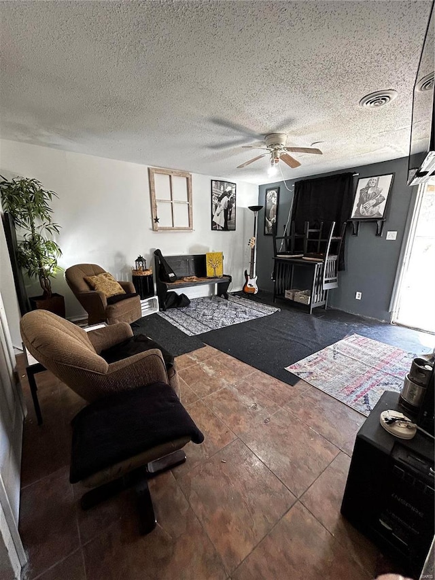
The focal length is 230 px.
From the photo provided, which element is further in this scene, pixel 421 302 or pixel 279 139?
pixel 421 302

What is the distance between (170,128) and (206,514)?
9.67ft

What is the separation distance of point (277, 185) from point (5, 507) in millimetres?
5191

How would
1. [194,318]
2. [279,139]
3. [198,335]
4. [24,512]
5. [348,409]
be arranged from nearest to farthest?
1. [24,512]
2. [348,409]
3. [279,139]
4. [198,335]
5. [194,318]

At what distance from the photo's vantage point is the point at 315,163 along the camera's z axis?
3.43 meters

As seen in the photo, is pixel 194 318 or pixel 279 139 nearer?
pixel 279 139

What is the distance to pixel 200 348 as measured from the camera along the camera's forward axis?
2.69 m

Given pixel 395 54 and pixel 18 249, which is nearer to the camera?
pixel 395 54

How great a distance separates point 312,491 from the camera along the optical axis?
1.23 metres

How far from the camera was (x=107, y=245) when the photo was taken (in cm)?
354

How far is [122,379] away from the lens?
126 cm

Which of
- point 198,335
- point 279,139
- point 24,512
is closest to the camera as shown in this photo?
point 24,512

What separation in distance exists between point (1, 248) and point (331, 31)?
3081 millimetres

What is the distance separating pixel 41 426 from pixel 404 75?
3.32 meters

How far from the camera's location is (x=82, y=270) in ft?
10.2

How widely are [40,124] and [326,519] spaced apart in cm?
367

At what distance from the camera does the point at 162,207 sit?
3.93 meters

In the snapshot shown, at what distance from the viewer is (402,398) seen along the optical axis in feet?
3.77

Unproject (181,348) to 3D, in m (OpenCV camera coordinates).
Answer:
(-0.41, 0.67, 2.68)

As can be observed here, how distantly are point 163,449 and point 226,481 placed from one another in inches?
19.9

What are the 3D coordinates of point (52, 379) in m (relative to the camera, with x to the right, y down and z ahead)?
(-1.49, 0.80, 2.11)

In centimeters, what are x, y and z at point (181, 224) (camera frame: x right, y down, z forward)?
(-64, -118, 418)

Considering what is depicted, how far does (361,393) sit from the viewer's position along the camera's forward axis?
6.39ft
